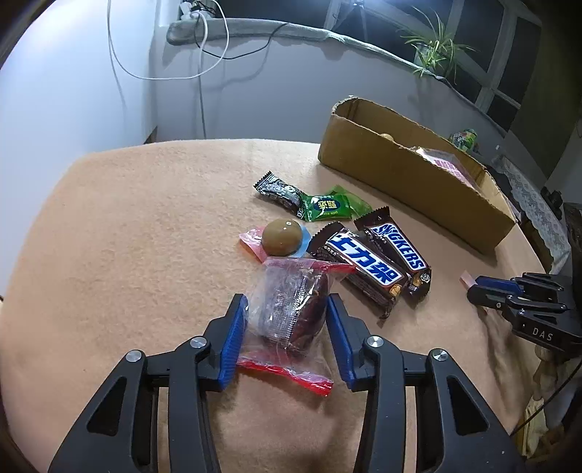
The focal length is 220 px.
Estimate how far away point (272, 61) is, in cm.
45.9
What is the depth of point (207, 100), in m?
0.516
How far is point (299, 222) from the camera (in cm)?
17.7
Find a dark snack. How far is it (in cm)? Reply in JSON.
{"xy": [291, 320], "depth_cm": 9.9}
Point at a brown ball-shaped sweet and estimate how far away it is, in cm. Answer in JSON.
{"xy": [282, 237], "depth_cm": 14.7}
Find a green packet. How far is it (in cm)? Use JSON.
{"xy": [327, 207], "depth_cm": 18.5}
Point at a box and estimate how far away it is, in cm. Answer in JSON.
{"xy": [400, 178], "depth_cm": 20.2}
